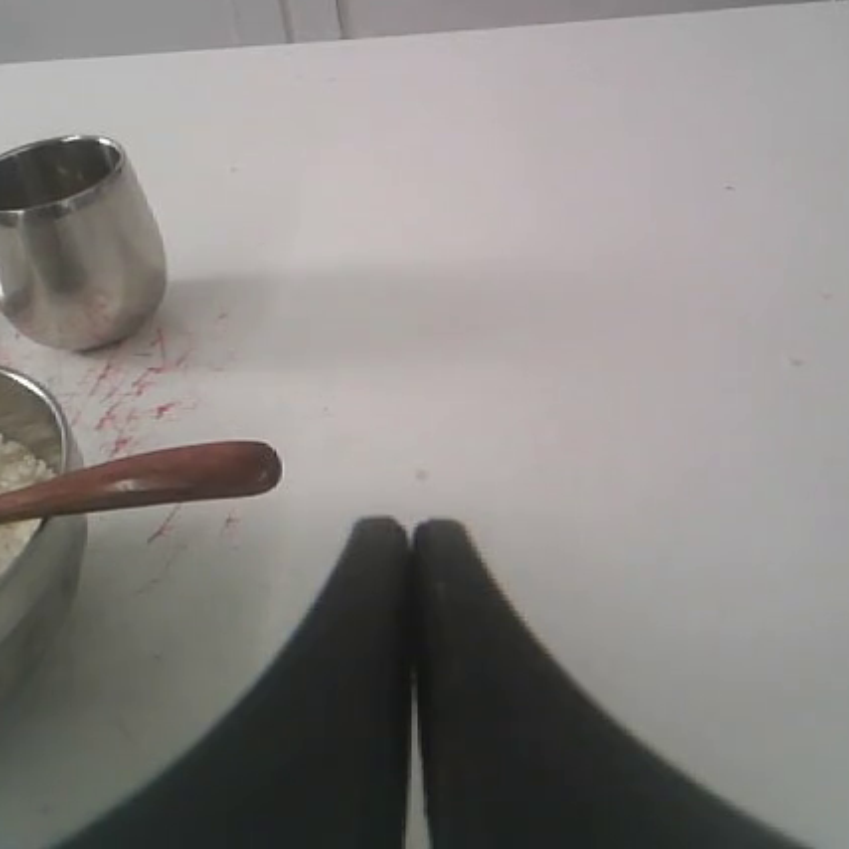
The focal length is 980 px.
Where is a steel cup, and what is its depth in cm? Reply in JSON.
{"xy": [66, 243], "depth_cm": 40.6}
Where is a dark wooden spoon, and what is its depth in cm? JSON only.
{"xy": [64, 488], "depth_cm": 26.6}
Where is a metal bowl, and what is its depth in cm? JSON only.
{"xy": [4, 591], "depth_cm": 25.2}
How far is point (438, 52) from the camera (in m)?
0.716
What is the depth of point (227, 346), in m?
0.447
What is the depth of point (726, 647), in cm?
29.5
